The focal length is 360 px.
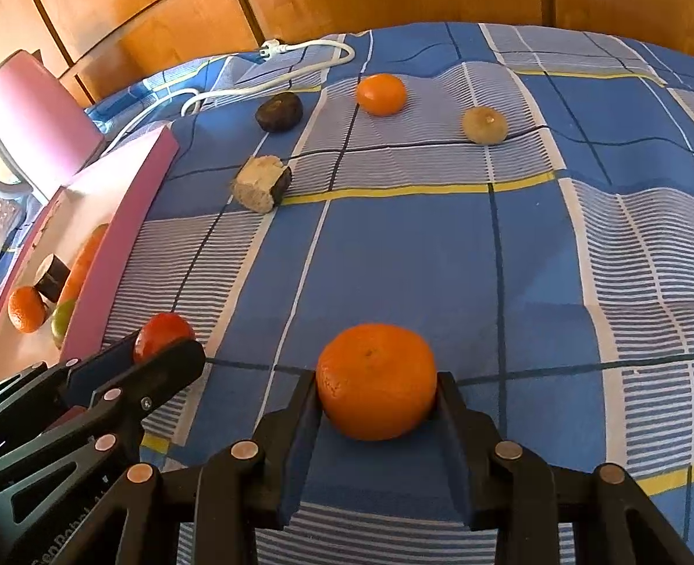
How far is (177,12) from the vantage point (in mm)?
364

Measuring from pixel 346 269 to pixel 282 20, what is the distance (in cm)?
41.1

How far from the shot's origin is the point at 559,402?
0.341ft

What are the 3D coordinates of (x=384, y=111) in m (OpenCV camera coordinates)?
(0.025, -0.124, 0.238)

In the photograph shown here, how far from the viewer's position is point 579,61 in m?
0.23

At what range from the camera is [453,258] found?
6.15 inches

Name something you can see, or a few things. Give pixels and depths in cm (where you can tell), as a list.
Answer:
- tomato [161, 335]: 13.4 cm
- pink jug [27, 129]
- orange mandarin [377, 380]: 10.0 cm

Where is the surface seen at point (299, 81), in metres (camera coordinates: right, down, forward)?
(-0.049, -0.193, 0.306)

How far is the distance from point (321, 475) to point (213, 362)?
74 mm

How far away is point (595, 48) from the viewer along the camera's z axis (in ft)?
0.81

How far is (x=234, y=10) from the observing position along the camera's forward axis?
36.7 cm

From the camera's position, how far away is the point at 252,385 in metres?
0.14

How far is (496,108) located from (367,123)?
3.68 inches

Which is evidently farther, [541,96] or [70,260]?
[70,260]

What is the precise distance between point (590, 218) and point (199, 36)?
0.53 m

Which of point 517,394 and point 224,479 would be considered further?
point 517,394

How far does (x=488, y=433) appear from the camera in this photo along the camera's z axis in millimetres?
80

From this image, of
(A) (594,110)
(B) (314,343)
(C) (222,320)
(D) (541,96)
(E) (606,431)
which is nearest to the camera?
(E) (606,431)
